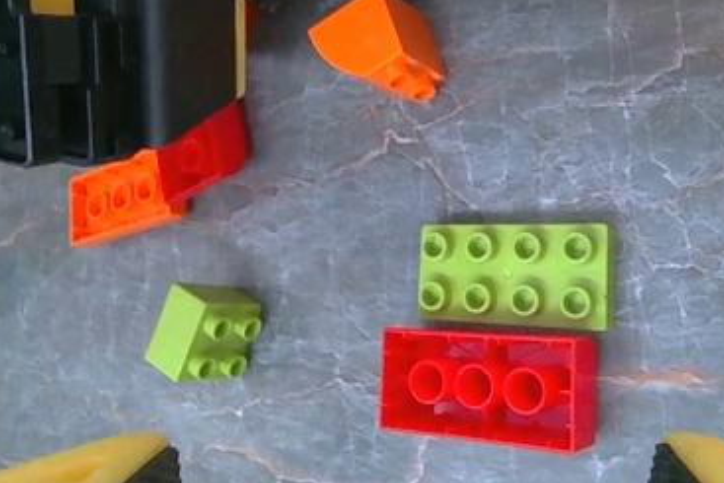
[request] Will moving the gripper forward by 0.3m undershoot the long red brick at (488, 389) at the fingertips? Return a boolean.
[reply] false
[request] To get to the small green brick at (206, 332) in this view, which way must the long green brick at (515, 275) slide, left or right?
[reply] left
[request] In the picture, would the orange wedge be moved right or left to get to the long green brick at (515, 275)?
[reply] right
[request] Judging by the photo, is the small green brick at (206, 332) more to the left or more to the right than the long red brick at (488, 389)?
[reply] left
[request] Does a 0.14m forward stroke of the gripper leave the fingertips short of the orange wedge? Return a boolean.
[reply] true
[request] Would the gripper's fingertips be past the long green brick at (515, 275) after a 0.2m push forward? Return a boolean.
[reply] true
